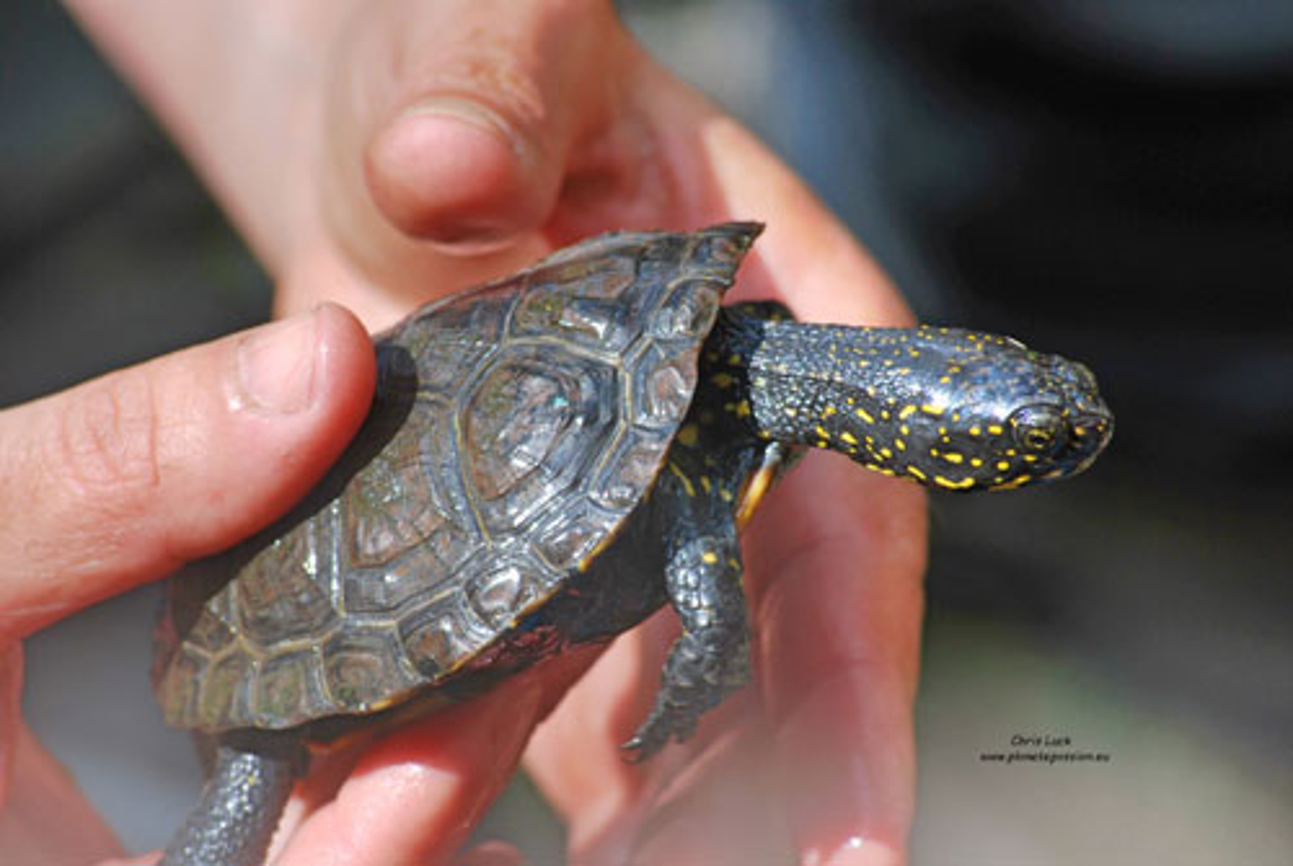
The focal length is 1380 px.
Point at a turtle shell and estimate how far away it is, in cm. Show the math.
Position in the image: (456, 489)
Edge pixels: (187, 727), (756, 226)
Apparent size = √((756 - 187)² + (727 - 226)²) = 758 px
Actual size ≈ 8.2 cm
Depth = focal length × actual size / apparent size = 1380 × 8.2 / 758 = 14.9 cm
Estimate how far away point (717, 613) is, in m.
0.15
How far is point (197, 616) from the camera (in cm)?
16.1
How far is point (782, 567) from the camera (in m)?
0.19
